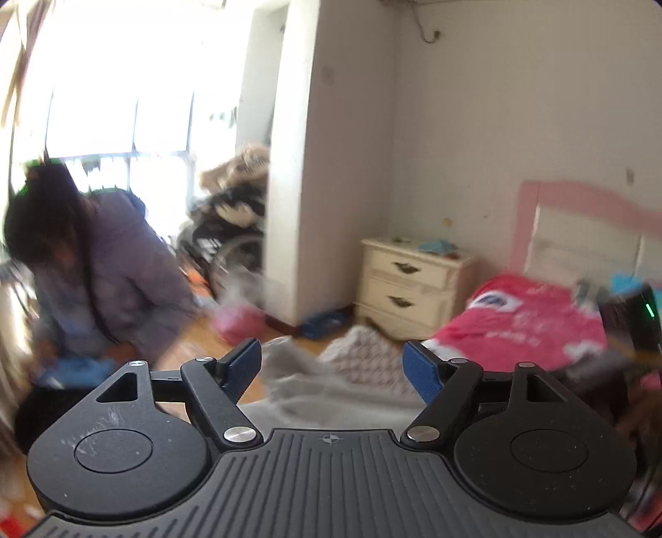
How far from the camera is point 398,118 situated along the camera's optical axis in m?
1.748

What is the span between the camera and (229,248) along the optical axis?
162.3 cm

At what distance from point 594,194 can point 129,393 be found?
5.591ft

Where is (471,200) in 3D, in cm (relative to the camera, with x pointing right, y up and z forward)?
(77.3, 40.4, 157.6)

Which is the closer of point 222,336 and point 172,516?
point 172,516

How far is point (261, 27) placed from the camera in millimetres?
1754

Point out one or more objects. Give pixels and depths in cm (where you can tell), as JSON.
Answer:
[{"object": "cream nightstand", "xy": [409, 286], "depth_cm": 147.6}, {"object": "grey cloth", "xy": [327, 389]}, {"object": "fuzzy checked garment", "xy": [364, 356]}]

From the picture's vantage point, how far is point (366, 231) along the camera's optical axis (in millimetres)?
1842

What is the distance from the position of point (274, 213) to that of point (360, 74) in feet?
2.971

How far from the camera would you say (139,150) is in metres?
2.083

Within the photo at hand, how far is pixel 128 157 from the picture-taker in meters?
2.032

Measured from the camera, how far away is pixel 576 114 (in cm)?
105.7

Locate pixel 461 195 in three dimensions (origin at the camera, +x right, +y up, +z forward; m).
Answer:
(0.726, 0.440, 1.613)

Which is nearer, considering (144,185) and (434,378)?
(434,378)

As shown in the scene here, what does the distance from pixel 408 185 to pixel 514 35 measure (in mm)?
1197

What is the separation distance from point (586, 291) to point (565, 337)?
1.410 feet

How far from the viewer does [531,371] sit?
0.081m

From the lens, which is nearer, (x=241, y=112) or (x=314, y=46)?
(x=314, y=46)
